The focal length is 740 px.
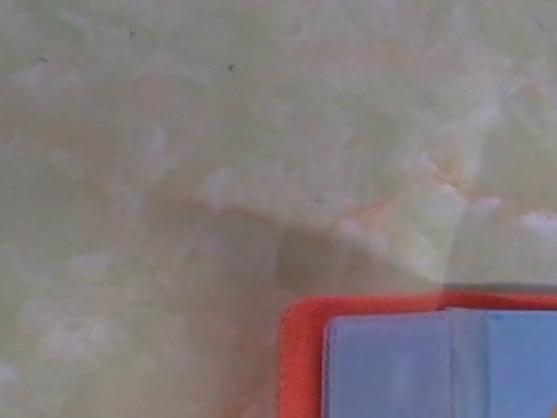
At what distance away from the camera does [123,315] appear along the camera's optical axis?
0.184m

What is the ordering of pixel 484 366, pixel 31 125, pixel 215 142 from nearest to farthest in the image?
pixel 31 125
pixel 215 142
pixel 484 366

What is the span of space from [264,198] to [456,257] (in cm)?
6.3

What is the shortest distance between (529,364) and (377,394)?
0.058 m

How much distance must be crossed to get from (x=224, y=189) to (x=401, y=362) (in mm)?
62

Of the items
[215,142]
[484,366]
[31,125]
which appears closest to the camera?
[31,125]

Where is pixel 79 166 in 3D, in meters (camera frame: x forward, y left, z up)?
(0.180, 0.050, 0.011)

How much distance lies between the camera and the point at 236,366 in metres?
0.196

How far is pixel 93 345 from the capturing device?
18.0cm

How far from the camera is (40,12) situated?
0.177 m

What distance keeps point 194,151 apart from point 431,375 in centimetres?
8.4

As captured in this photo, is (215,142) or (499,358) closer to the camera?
(215,142)

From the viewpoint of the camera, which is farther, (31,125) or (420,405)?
(420,405)

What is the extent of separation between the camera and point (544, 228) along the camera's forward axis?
24.2cm

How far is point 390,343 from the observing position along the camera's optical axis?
0.192 meters

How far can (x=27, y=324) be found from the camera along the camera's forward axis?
0.174 m

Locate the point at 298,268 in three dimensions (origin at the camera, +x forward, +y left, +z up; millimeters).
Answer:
(205, -5, -16)

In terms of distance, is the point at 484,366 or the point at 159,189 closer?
the point at 159,189

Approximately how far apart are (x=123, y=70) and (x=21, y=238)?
50 mm

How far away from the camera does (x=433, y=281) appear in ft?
0.734

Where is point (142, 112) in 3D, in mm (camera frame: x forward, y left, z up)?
(188, 35, 25)

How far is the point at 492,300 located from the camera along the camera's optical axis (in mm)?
228

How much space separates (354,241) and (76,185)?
8.0 cm
